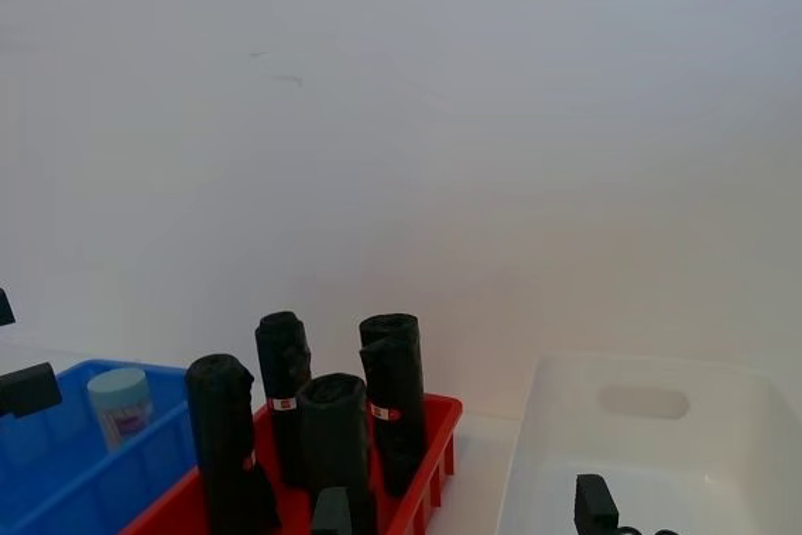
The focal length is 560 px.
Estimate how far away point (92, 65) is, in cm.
59.3
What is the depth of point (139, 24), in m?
0.56
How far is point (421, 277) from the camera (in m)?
0.59
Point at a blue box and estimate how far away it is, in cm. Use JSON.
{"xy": [71, 493], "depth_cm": 39.9}
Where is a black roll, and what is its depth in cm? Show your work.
Pixel: (240, 501)
Edges: (198, 464), (253, 453)
Size in pixels = √((253 − 198)² + (464 − 453)²) = 56 px
Real size ≈ 3.7 cm
Depth = focal length × real size / size in pixels = 560 × 3.7 / 56 = 37.0 cm
